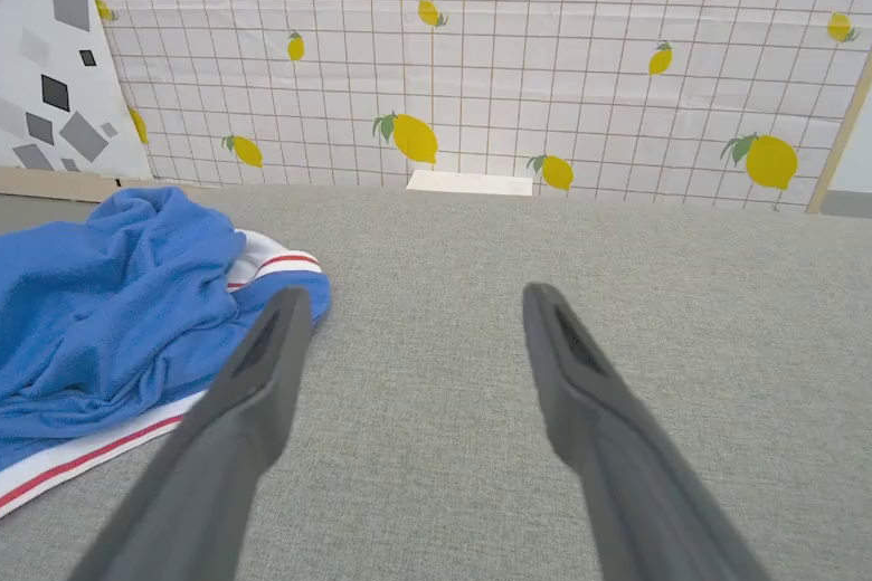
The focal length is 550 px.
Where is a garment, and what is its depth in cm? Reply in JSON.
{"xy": [97, 315], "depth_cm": 26.5}
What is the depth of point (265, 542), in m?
0.228
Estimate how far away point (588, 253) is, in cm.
38.4
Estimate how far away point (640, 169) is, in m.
0.920
